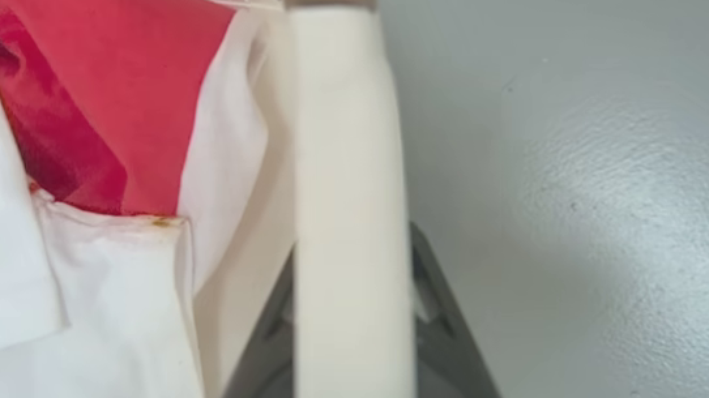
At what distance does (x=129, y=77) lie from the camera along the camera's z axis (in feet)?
0.56

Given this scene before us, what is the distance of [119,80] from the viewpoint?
0.556 ft

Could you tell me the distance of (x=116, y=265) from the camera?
0.17 m

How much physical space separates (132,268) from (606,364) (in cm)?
14.8

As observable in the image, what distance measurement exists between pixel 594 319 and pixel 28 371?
0.563 feet

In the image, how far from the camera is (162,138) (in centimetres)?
17.3

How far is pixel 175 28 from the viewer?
0.560 ft

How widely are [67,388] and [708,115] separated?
0.20 metres

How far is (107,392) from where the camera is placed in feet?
0.60

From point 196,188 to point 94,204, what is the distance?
0.105 feet

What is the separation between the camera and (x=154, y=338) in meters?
0.18

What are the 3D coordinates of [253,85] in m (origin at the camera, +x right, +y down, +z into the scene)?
(-0.027, -0.031, 0.173)

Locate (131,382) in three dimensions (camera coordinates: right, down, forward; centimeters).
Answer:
(-6.4, 5.3, 18.1)

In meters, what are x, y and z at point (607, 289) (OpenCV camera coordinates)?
(0.079, 0.029, 0.205)

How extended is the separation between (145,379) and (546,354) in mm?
125

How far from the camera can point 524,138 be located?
0.679 feet

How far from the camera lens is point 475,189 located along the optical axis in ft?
0.69

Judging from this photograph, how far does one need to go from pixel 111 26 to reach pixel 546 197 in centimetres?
13.9
